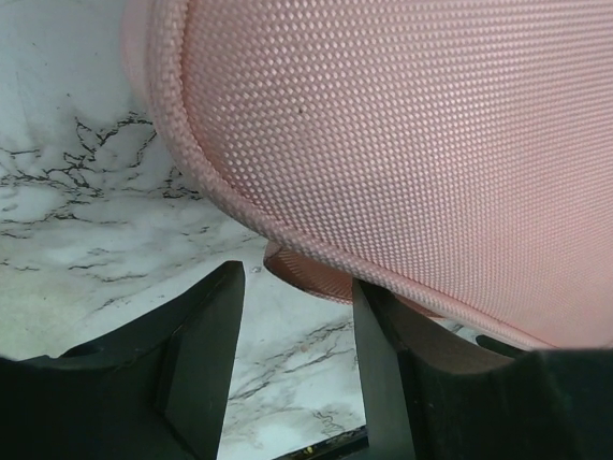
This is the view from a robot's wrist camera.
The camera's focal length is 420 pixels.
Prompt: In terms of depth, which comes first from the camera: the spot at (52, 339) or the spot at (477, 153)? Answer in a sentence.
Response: Of the spot at (52, 339) and the spot at (477, 153), the lower depth value goes to the spot at (477, 153).

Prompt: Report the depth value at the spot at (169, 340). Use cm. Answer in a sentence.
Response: The camera is separated from the spot at (169, 340) by 8.1 centimeters.

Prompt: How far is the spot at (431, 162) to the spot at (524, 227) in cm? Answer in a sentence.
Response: The real-world distance between the spot at (431, 162) and the spot at (524, 227) is approximately 4.3 centimeters.

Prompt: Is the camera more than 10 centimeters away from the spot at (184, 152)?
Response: No.

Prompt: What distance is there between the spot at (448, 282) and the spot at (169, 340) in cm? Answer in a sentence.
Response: Measured point to point, the spot at (448, 282) and the spot at (169, 340) are 7.7 centimeters apart.

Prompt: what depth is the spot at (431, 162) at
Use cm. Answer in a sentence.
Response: The z-distance from the camera to the spot at (431, 162) is 9.6 centimeters.

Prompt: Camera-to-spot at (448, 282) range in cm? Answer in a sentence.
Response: Along the camera's viewing axis, the spot at (448, 282) is 12.0 centimeters out.

